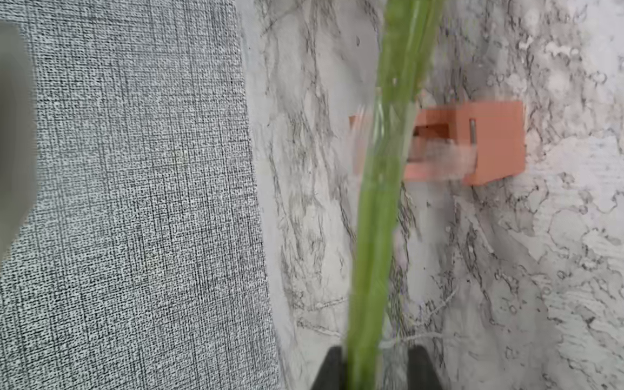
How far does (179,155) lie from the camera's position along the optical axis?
1.841 ft

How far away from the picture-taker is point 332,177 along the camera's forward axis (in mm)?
379

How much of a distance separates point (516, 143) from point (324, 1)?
0.233 meters

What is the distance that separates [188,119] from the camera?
56.0 cm

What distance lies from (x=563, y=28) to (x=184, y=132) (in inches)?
19.68

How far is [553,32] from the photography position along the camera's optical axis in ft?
0.589

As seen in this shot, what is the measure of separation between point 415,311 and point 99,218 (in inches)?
16.75

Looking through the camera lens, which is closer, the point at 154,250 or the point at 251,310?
the point at 154,250

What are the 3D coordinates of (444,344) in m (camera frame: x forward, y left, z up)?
(0.291, -0.108, -0.112)

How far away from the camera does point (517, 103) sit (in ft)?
0.644

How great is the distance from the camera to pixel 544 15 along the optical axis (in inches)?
7.17

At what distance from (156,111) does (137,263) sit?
0.648 ft

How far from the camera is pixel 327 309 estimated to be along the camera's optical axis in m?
0.427

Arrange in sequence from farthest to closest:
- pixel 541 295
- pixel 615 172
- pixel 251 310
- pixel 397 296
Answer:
pixel 251 310
pixel 397 296
pixel 541 295
pixel 615 172

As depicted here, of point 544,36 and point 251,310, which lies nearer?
point 544,36

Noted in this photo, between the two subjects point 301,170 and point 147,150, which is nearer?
point 301,170

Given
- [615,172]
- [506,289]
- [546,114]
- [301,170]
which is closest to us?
[615,172]

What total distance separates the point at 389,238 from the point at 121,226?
52.7cm

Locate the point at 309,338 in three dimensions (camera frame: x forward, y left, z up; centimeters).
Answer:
(47.3, -0.2, -16.4)

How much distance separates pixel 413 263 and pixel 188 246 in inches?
15.00

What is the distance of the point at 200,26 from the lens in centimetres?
55.0

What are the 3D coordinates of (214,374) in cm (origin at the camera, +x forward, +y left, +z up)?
(61.8, 14.3, -25.4)

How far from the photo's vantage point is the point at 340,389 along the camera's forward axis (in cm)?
8.6
